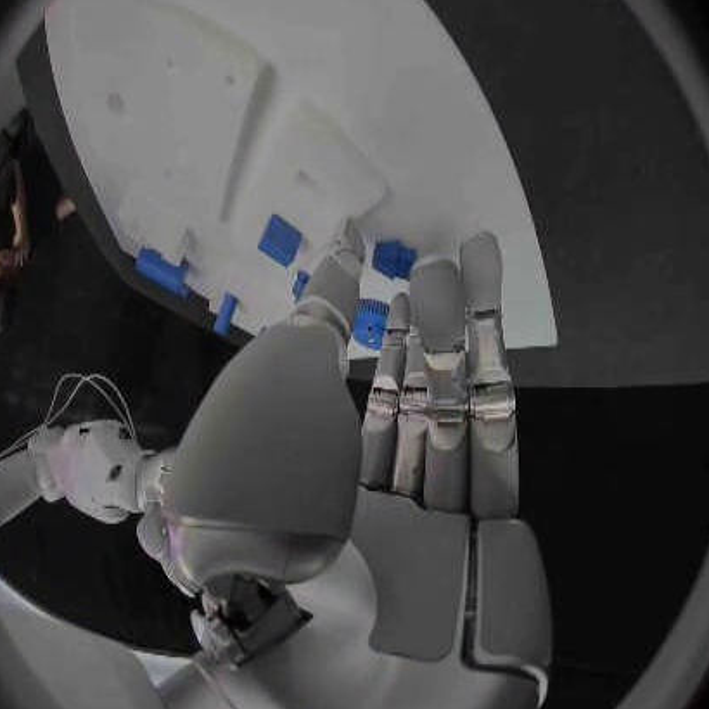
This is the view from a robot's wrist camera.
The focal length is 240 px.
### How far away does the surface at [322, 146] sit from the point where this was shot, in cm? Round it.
8

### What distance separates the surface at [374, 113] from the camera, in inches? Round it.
3

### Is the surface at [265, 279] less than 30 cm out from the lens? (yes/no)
yes

